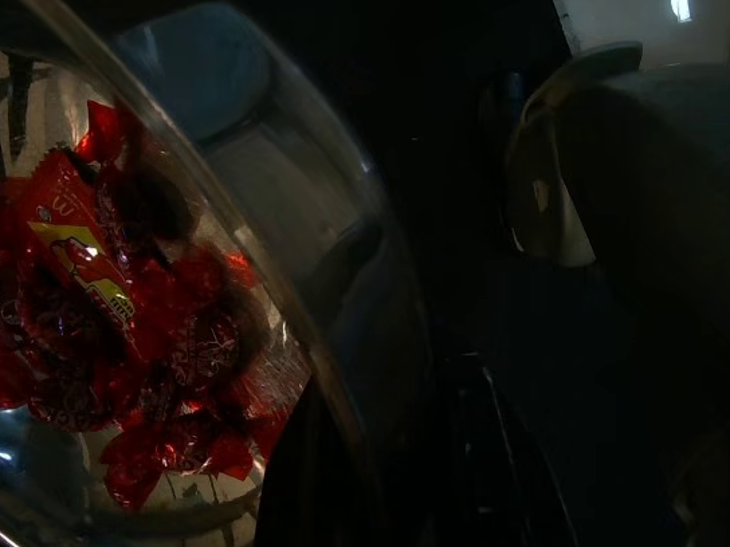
What is the depth value of the spot at pixel (243, 400)? Report lengths in mm. A rough figure will do. Answer in a sentence. Answer: The spot at pixel (243, 400) has a depth from the camera of 165 mm.
What is the depth value of the spot at pixel (31, 418)? Report lengths in mm. A rough figure will do. Answer in a sentence. Answer: The spot at pixel (31, 418) has a depth from the camera of 196 mm.
What is the depth value of the spot at pixel (266, 381)? Report lengths in mm. A rough figure will do. Answer in a sentence. Answer: The spot at pixel (266, 381) has a depth from the camera of 158 mm.
